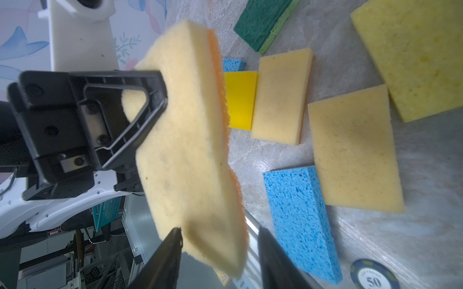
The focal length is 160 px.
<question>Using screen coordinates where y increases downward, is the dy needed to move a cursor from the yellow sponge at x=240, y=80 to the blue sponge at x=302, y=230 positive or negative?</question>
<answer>positive</answer>
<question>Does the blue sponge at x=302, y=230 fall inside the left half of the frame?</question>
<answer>no</answer>
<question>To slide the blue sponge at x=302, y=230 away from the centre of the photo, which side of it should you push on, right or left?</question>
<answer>left</answer>
